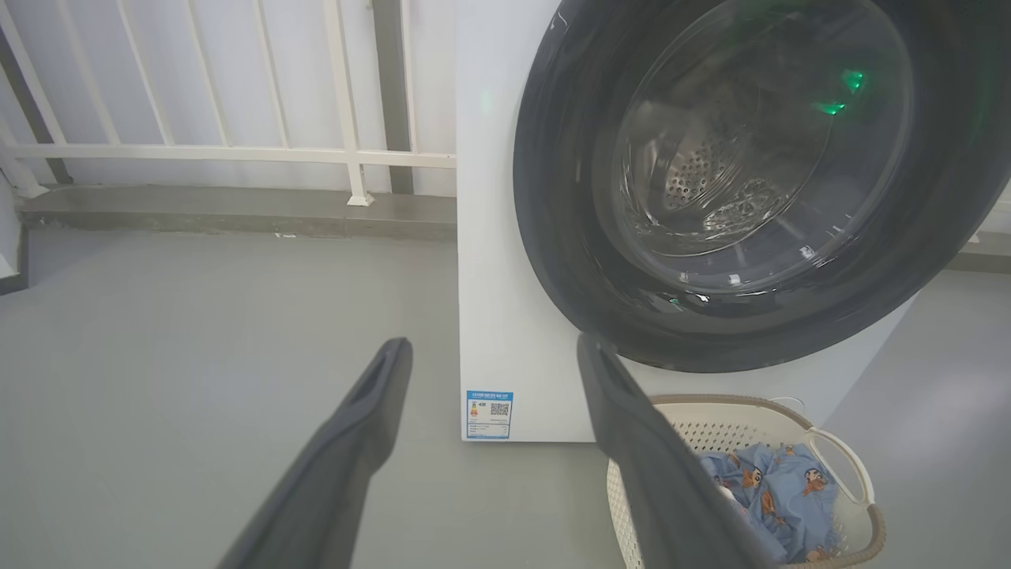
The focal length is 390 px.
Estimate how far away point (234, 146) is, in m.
1.155
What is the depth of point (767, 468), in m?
0.528
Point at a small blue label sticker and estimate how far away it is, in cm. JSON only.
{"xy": [490, 404], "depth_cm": 56.1}
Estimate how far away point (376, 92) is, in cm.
112.6
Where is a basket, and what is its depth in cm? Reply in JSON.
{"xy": [721, 423], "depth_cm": 58.3}
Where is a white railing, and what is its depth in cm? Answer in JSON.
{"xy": [335, 30], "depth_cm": 97.5}
